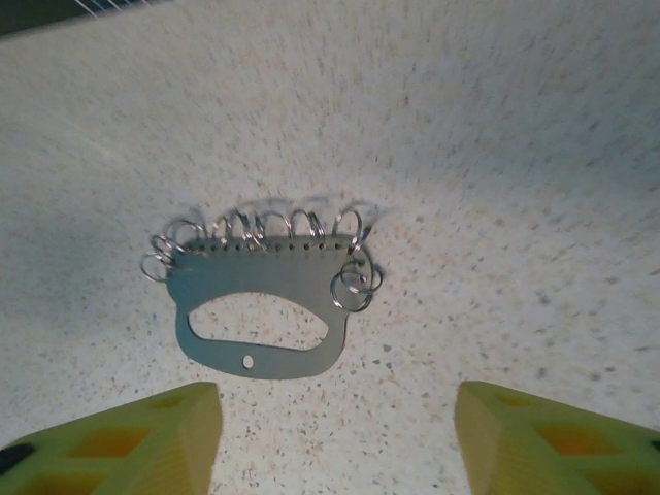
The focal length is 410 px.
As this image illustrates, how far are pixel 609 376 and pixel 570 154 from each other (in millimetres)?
102

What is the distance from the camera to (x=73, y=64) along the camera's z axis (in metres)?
0.397

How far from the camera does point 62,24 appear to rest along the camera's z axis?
418 mm

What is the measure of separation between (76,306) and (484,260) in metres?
0.308

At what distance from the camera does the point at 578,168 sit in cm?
18.8

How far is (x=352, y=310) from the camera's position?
0.221 m

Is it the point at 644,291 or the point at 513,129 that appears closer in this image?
the point at 644,291

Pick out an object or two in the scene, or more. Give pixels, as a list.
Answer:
- keyring (258, 303)

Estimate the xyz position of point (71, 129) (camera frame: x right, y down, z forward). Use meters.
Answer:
(-0.244, -0.115, 0.375)

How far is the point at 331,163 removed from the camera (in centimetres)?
24.6

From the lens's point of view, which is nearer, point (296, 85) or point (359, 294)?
point (359, 294)

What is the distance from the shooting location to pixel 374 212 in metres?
0.227

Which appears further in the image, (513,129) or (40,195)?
(40,195)

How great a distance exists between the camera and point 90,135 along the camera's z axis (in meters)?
0.360

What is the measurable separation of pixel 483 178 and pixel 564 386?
10.4cm

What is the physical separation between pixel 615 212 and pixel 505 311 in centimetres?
6.5

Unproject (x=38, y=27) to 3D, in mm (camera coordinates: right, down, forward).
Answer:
(-317, -243, 434)

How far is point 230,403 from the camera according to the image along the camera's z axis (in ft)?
0.799
